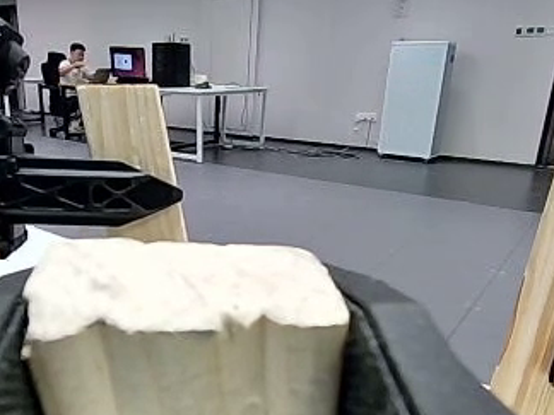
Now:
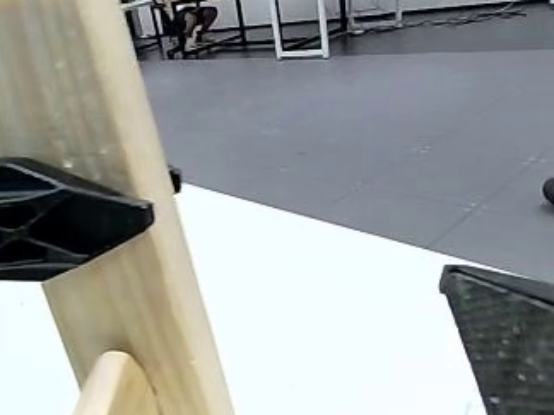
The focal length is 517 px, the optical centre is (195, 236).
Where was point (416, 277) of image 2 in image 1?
hidden
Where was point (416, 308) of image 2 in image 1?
hidden
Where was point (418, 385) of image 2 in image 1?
out of view
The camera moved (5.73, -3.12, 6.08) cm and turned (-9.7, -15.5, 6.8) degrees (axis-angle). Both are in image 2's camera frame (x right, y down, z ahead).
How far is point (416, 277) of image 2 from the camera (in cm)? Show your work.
In image 1: hidden, so can't triangulate
Depth by eye ≈ 40.0 cm
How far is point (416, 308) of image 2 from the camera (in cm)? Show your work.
In image 1: hidden, so can't triangulate
Depth by eye ≈ 36.9 cm
